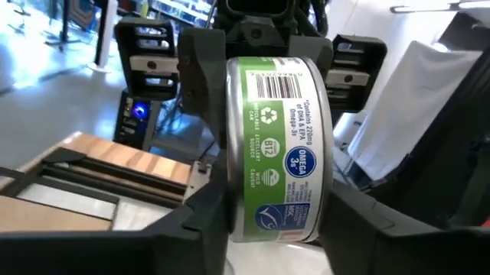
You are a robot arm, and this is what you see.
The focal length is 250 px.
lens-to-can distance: 79 millimeters
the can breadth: 34 millimeters
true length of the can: 68 millimeters
